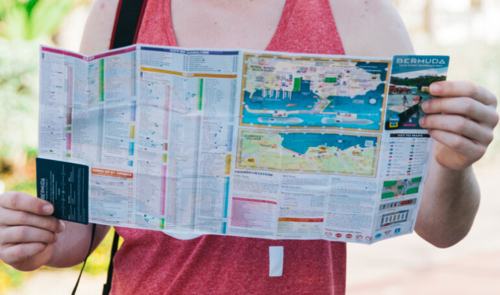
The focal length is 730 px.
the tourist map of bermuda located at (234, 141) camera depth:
87.8 centimetres.
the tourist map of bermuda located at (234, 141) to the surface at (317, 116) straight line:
10.3 centimetres.
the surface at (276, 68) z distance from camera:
85.6 centimetres.
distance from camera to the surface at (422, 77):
84.5 centimetres.
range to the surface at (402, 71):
84.6 centimetres.
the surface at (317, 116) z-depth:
86.8 centimetres.
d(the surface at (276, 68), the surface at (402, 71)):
14.6 centimetres.
